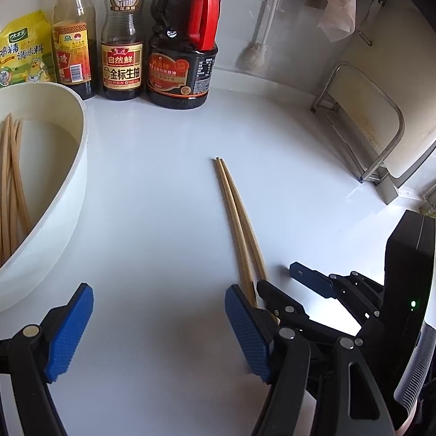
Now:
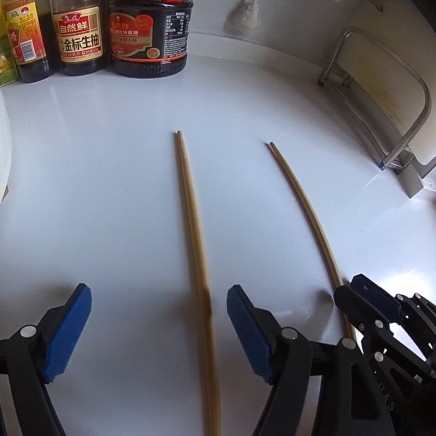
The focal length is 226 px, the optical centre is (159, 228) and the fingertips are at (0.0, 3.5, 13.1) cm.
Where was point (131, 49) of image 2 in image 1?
[168, 85]
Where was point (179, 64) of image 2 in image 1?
[203, 99]
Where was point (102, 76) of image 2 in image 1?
[138, 103]
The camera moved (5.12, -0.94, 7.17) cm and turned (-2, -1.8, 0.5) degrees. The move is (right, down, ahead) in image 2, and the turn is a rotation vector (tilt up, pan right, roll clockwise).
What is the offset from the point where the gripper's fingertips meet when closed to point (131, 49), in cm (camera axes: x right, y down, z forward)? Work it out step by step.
Match in image 1: (168, 85)
Lens distortion: too large to triangulate
Estimated depth: about 19.4 cm
Right of the camera: about -3.2 cm
Down from the camera: about -20.3 cm
Offset = (right, down, depth) - fingertips = (-3.2, -20.3, 19.4) - (0.0, 3.5, 13.1) = (-3.2, -23.8, 6.3) cm
Between the fingers? no
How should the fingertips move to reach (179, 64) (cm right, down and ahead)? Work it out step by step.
Match in image 1: (203, 99)
Lens distortion: too large to triangulate
Estimated depth: about 22.7 cm
Right of the camera: about 2.6 cm
Down from the camera: about -20.4 cm
Offset = (right, down, depth) - fingertips = (2.6, -20.4, 22.7) - (0.0, 3.5, 13.1) = (2.6, -23.9, 9.6) cm
Between the fingers? no
